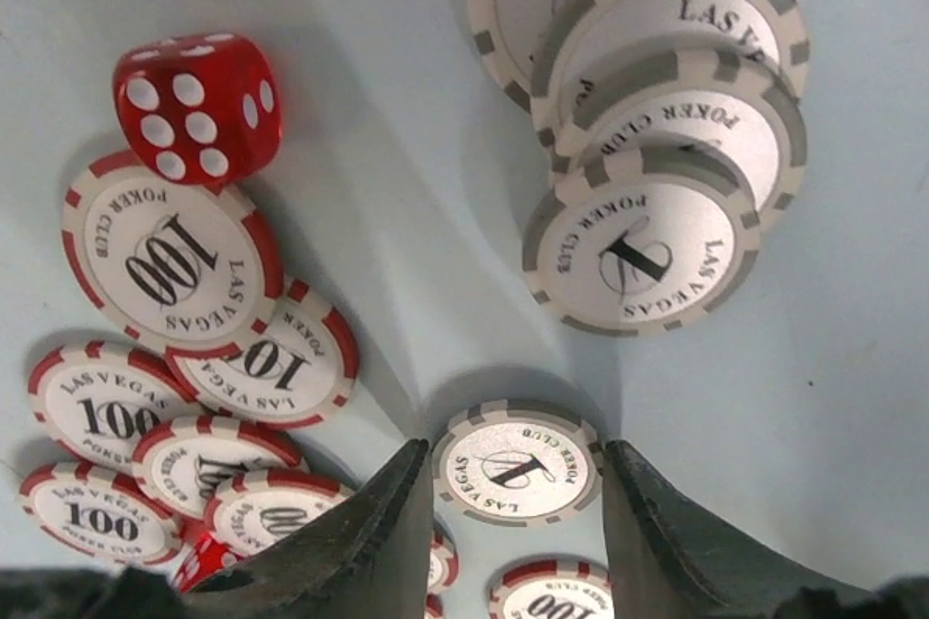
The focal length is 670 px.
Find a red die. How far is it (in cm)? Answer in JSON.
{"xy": [192, 81], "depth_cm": 9.0}
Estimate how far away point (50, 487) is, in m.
0.16
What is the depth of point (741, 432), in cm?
14.9
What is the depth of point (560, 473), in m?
0.15
